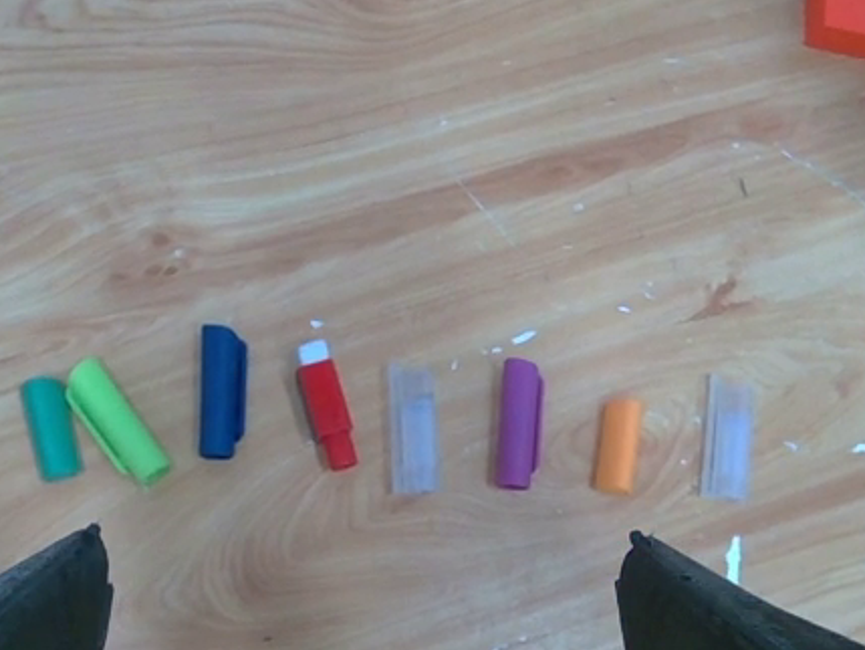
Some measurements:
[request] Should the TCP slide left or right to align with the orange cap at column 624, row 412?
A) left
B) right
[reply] B
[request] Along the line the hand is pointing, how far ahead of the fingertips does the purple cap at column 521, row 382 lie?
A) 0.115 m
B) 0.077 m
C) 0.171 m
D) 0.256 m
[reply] A
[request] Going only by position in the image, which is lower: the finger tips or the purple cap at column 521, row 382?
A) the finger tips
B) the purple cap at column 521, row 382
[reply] A
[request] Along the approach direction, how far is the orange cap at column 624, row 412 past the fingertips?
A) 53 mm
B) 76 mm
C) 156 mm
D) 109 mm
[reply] D
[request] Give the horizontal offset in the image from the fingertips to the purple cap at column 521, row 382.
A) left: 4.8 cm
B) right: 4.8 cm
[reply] B
